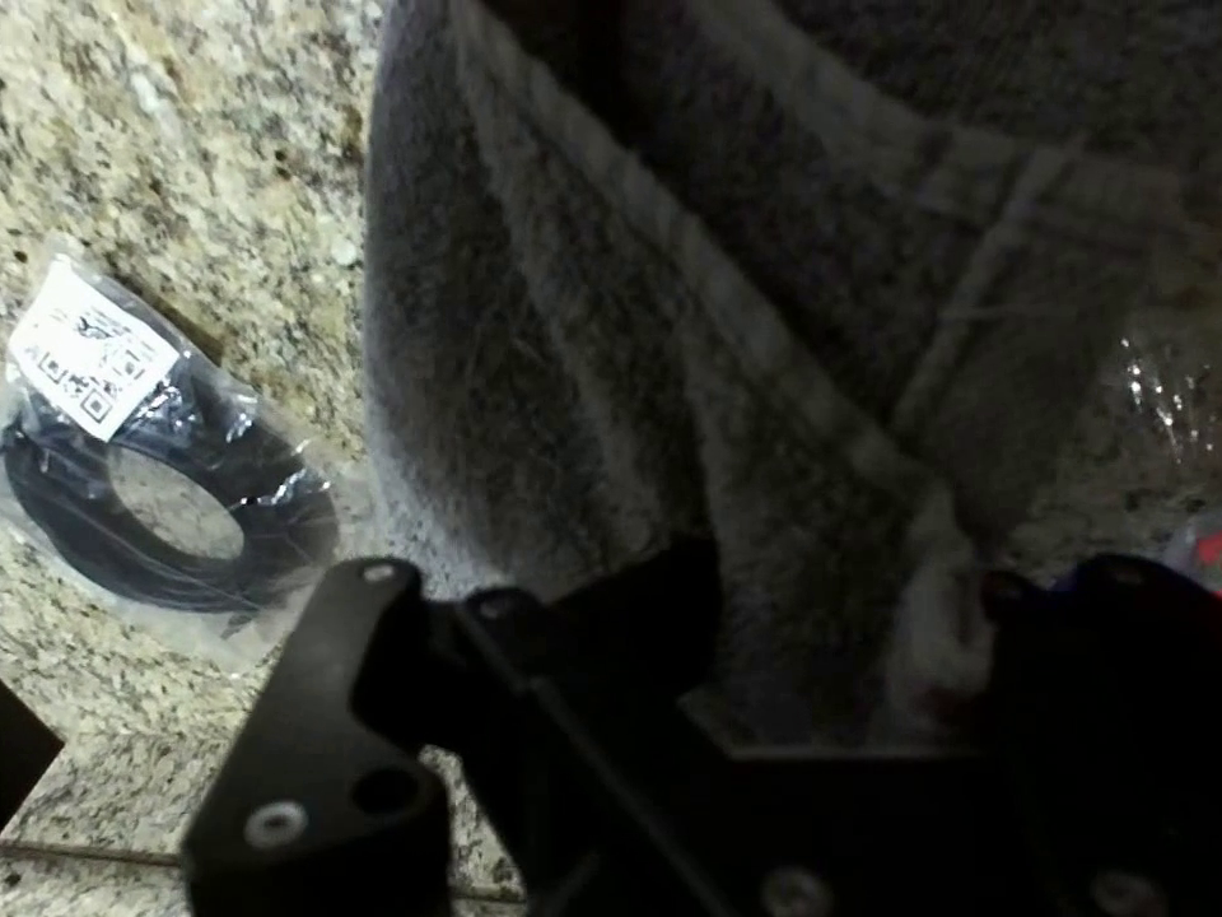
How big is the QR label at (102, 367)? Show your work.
True size ~ 5.3 cm
Endpoints: (28, 307), (143, 400)
Apparent size = sqrt((143 - 28)**2 + (400 - 307)**2) = 148 px
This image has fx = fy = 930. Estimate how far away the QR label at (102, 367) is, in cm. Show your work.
Distance = focal length * true size / apparent size = 930 * 5.3 / 148 = 33.3 cm
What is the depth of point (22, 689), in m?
0.58
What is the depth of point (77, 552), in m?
0.41
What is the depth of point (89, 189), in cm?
32.7
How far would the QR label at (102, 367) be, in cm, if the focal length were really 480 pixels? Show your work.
Distance = focal length * true size / apparent size = 480 * 5.3 / 148 = 17.2 cm
